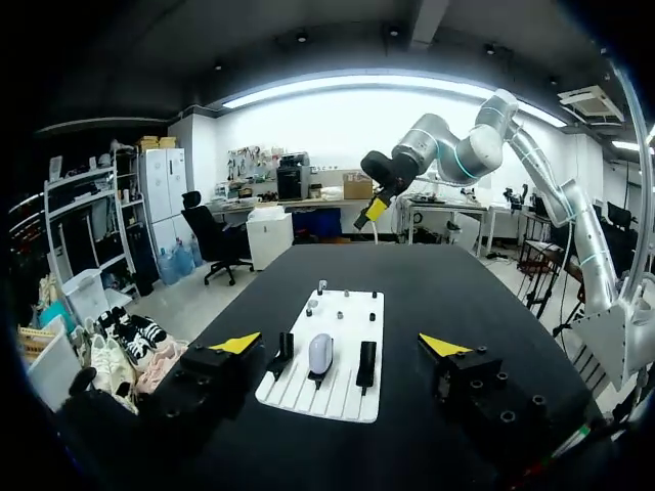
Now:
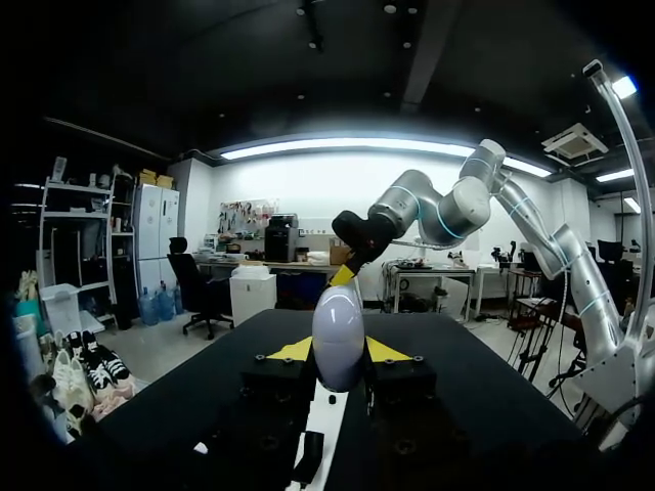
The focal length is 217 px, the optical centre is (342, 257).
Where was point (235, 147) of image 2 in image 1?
[237, 96]
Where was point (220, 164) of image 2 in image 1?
[223, 114]
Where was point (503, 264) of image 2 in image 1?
[514, 205]
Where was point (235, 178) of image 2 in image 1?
[240, 124]
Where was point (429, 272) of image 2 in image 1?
[442, 207]
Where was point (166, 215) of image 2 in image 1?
[173, 173]
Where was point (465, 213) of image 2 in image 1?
[480, 157]
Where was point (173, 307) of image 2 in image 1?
[191, 261]
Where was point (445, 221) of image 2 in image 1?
[462, 162]
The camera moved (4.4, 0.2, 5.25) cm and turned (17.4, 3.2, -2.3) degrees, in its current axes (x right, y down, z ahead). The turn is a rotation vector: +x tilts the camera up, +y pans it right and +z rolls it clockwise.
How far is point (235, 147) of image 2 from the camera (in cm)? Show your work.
Match in image 1: (237, 96)
Lens distortion: too large to triangulate
Estimated depth ≈ 279.7 cm
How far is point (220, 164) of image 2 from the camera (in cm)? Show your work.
Match in image 1: (223, 114)
Lens distortion: too large to triangulate
Estimated depth ≈ 340.8 cm
